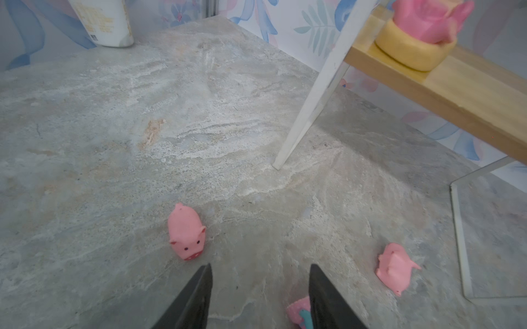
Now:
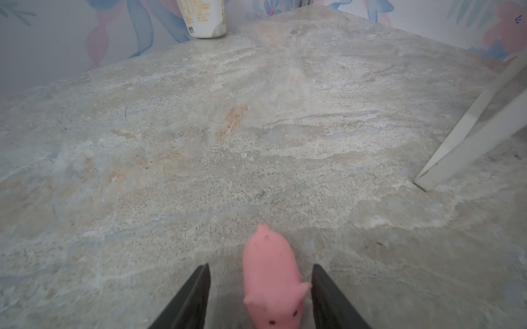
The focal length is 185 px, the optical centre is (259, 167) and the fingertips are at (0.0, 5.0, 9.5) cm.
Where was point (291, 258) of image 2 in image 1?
[196, 217]
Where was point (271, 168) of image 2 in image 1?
[185, 167]
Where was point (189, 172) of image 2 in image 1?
[119, 178]
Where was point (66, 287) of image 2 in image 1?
[30, 274]
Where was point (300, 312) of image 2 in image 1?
[203, 242]
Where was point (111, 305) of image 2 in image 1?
[75, 274]
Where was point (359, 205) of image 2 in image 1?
[241, 183]
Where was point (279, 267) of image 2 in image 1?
[188, 222]
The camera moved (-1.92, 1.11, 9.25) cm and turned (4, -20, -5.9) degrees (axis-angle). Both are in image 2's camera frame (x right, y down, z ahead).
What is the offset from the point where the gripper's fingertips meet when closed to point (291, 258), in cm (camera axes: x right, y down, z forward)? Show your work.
Match in image 1: (196, 217)
Lens distortion: small
Corrected for the turn = (196, 217) rotated by (-4, 20, 5.9) degrees = (257, 225)
Disparity in x = 257 − 291 = -34 px
Pixels from centre = 257 − 259 = -2 px
Depth = (focal length × move right − pixels from centre × move ahead) ÷ disparity = (185 × (-1.92) − (-2) × 9.25) ÷ (-34) = (-355.2 − (-18.5)) ÷ (-34) = -336.7 ÷ (-34) = 9.9 cm
Right of the camera ≈ 1.7 cm
Down from the camera ≈ 4.6 cm
From the fingertips = (right, down, depth) − fingertips = (1.7, 4.6, 9.9) − (0.0, 5.0, 9.5) = (1.7, -0.4, 0.4) cm
Between the fingers? maybe
